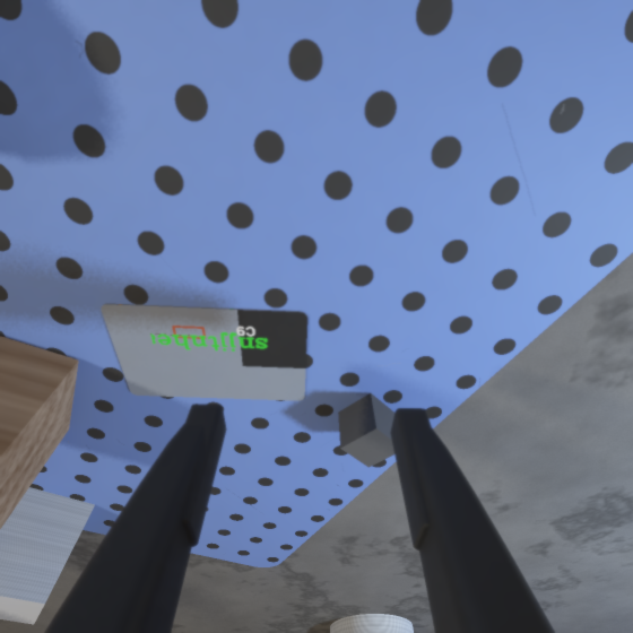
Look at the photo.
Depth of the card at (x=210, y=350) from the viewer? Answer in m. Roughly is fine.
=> 0.16
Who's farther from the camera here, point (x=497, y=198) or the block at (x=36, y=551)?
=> block at (x=36, y=551)
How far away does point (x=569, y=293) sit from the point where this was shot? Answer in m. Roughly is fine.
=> 0.14
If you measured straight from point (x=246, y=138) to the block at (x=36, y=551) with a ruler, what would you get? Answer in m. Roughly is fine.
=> 0.26
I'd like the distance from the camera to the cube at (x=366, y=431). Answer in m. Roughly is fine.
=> 0.16
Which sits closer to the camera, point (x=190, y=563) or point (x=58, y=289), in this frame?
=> point (x=58, y=289)
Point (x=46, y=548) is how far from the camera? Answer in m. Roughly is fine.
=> 0.21
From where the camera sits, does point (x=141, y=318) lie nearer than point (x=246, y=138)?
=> no
